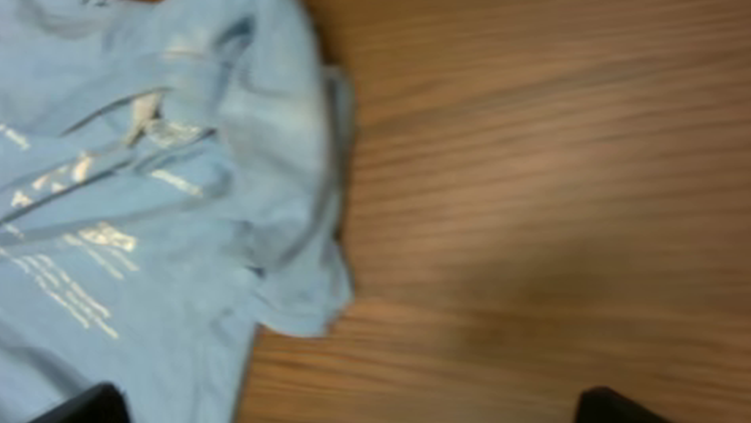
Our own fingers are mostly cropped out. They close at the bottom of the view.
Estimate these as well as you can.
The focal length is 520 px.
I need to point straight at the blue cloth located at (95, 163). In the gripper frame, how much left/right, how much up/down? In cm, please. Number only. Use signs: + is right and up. [-18, -4]
